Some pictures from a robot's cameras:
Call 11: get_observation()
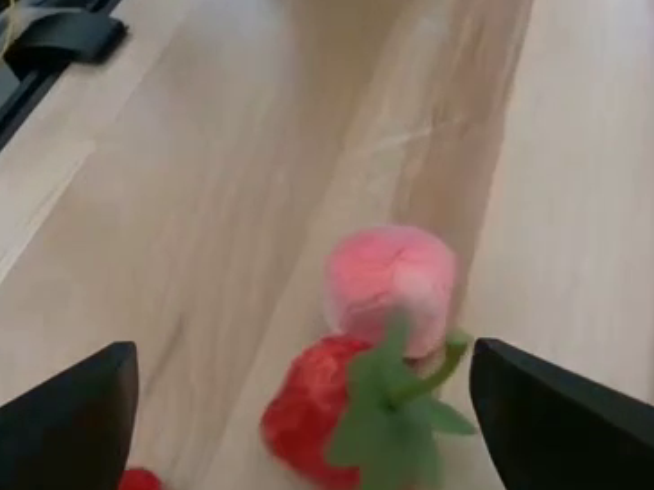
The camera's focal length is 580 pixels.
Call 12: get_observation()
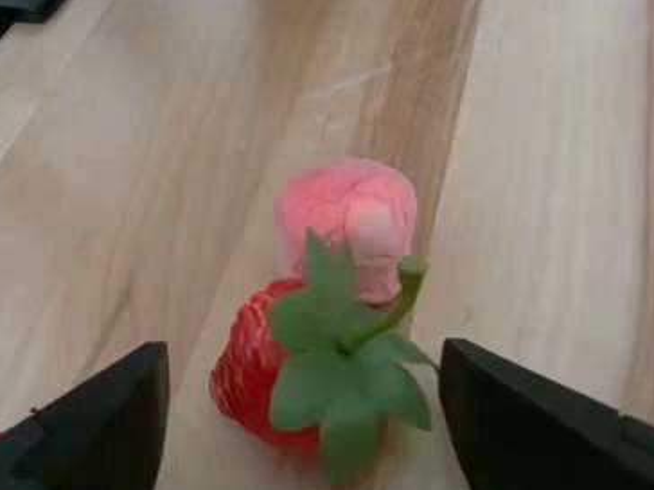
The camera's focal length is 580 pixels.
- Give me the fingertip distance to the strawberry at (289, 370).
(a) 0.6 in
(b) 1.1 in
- a
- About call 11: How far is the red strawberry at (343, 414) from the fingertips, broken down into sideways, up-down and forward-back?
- 0.3 in to the right; 0.4 in down; 0.1 in back
